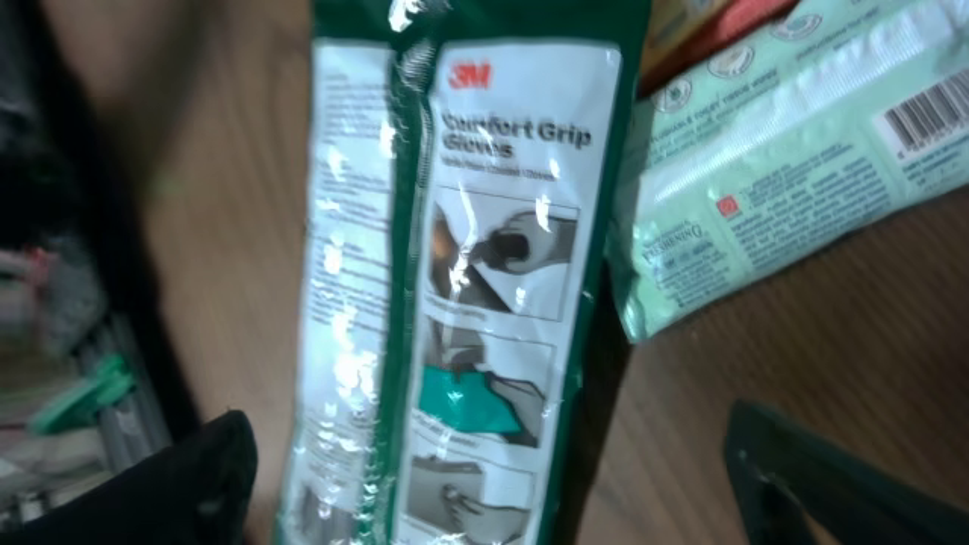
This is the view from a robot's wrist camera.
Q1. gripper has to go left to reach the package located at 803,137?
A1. no

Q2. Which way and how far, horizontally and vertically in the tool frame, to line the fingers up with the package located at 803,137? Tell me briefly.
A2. Move 9.4 centimetres right and 4.8 centimetres up.

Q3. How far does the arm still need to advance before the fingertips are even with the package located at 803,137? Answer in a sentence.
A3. To be level with the package located at 803,137, the gripper must still advance 7.4 centimetres.

